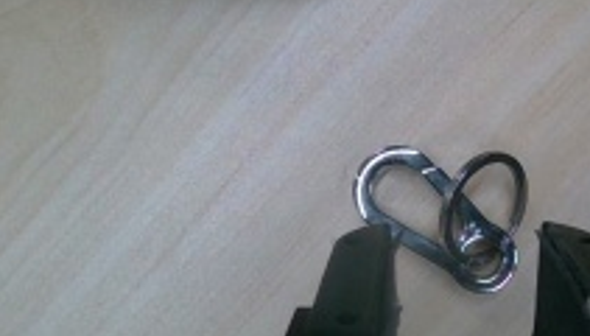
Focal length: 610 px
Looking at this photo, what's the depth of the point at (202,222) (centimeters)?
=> Depth: 16.5 centimeters.
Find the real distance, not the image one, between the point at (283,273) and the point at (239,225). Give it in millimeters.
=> Estimated: 17 millimeters.
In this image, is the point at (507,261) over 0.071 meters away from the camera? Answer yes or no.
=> yes
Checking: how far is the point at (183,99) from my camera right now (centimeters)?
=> Maybe 16.9 centimeters.
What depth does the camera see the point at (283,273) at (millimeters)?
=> Estimated at 162 millimeters.
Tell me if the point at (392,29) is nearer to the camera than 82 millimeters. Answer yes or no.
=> no
